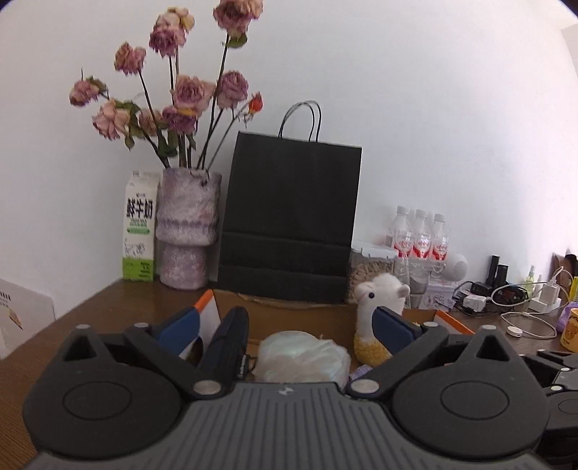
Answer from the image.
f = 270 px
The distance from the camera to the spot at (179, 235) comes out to 48.8 cm.
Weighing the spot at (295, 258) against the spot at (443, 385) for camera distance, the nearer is the spot at (443, 385).
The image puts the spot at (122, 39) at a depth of 50.8 cm.
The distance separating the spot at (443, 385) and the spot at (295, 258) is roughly 47.1 cm.
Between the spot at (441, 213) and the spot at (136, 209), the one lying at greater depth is the spot at (441, 213).
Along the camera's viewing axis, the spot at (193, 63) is 55.1 cm out.
